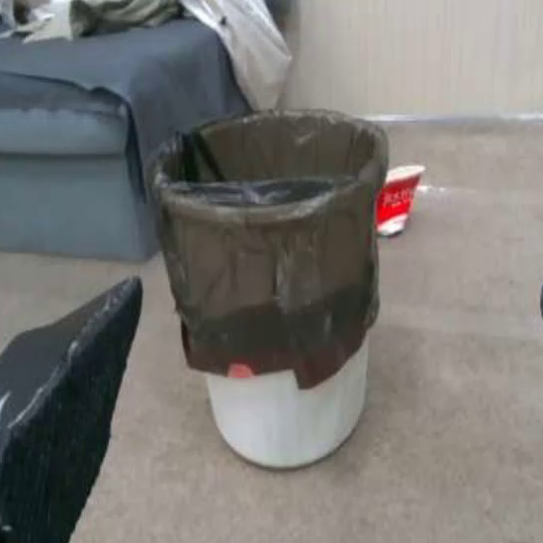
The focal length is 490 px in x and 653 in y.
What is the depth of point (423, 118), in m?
1.42
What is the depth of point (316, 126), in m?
0.59
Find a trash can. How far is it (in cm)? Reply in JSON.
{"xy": [265, 195], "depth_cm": 40.5}
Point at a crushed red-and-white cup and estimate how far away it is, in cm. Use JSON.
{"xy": [397, 195], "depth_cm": 92.0}
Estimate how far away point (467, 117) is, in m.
1.39
